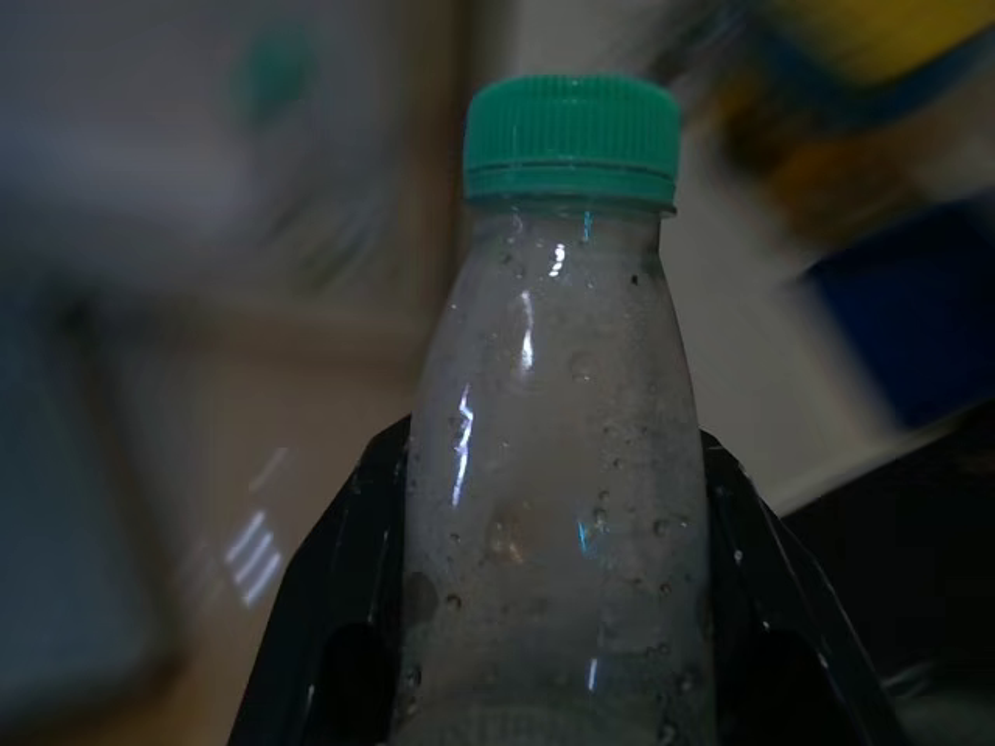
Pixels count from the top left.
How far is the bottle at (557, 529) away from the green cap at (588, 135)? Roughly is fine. The distance is about 4 centimeters.
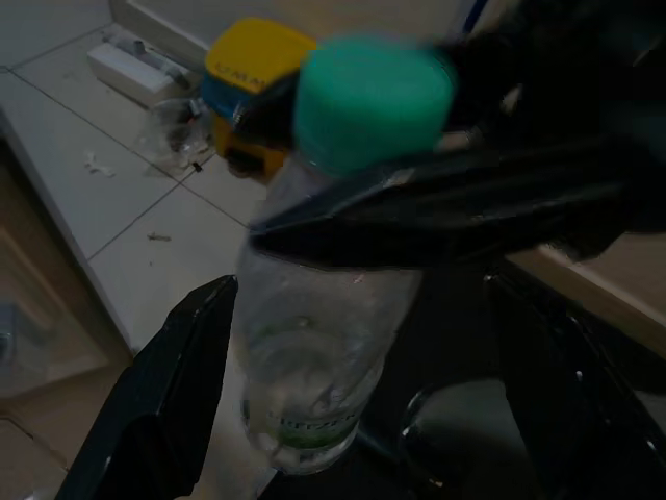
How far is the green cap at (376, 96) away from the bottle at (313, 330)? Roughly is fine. The distance is about 8 centimeters.
